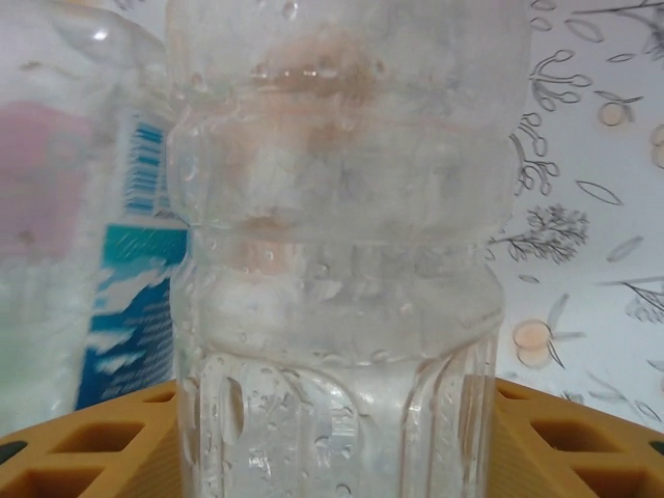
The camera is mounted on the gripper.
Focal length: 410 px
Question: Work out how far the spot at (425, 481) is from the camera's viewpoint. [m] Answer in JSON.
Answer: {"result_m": 0.065}

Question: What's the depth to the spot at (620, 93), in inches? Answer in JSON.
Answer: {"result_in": 4.7}

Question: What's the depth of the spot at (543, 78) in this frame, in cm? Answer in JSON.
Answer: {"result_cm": 12.1}

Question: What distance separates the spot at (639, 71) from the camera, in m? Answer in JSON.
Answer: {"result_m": 0.117}

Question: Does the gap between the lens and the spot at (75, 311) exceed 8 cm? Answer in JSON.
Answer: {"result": true}

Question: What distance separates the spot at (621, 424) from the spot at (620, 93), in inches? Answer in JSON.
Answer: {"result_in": 3.8}

